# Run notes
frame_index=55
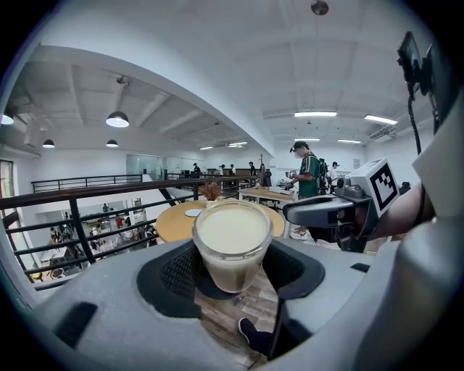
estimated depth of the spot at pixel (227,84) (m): 1.86
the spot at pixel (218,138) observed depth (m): 6.68
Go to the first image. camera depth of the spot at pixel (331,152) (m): 4.81
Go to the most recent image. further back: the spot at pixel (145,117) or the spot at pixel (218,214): spot at pixel (145,117)
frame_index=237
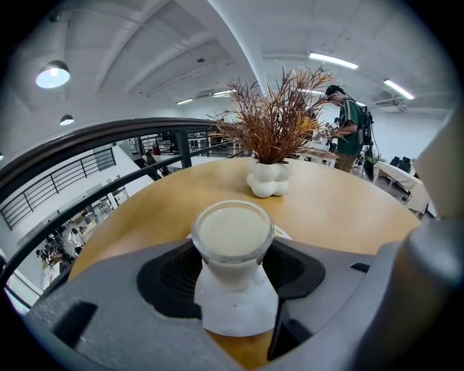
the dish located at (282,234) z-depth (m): 0.14
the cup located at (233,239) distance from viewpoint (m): 0.07
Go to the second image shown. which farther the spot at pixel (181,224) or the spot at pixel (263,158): spot at pixel (263,158)
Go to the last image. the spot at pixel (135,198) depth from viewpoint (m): 0.23
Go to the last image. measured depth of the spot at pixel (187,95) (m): 4.83
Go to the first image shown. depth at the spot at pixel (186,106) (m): 3.50
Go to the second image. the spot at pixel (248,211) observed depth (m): 0.09
